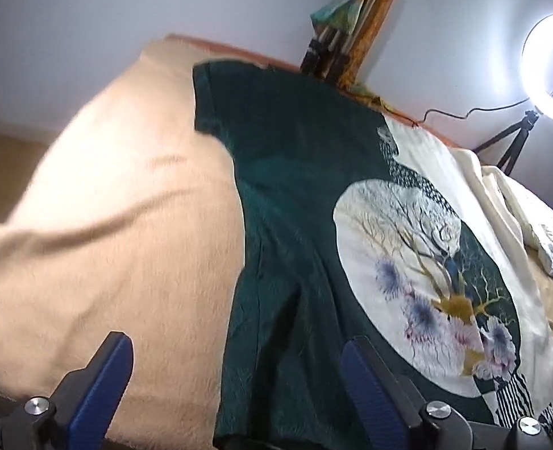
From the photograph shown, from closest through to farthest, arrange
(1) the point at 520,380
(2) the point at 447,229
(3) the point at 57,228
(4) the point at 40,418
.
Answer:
(4) the point at 40,418 < (3) the point at 57,228 < (1) the point at 520,380 < (2) the point at 447,229

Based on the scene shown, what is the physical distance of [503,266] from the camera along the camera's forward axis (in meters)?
0.426

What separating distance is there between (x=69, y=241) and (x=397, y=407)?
0.210 meters

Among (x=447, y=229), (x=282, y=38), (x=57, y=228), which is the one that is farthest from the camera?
(x=282, y=38)

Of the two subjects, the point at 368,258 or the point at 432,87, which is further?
the point at 432,87

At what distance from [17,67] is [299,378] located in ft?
2.623

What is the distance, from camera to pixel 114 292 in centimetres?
19.4

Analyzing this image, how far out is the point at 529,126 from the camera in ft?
2.065

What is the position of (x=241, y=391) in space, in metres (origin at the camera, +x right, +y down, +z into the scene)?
(-0.018, 0.094, 0.185)

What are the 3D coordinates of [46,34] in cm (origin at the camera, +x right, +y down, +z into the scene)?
(-44.6, -39.3, 52.0)

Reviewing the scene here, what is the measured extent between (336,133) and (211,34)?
12.55 inches

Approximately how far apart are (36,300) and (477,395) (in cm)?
34.7

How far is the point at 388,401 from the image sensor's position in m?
0.078

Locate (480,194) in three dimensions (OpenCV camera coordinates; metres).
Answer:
(0.356, -0.055, 0.538)

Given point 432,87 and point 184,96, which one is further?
point 432,87

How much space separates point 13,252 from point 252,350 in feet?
0.539

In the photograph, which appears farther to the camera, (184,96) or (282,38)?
(282,38)

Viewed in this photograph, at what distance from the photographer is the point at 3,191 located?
1.823ft

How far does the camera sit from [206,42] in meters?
0.555

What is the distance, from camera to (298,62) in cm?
61.1

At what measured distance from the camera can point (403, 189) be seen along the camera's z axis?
1.394 ft

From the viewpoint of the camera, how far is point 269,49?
59.4 cm

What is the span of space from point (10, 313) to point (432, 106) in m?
0.777
